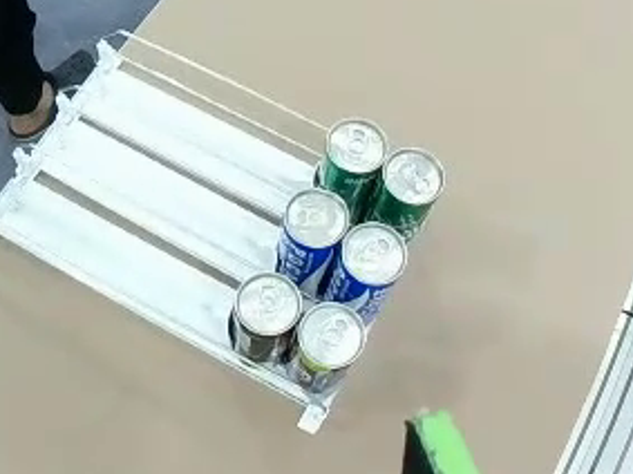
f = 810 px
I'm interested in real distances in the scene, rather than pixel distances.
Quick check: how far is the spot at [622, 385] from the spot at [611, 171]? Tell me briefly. Close to 255 mm.
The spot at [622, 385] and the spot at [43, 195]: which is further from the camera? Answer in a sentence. The farther one is the spot at [622, 385].
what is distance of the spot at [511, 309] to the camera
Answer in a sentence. It's roughly 770 mm from the lens.
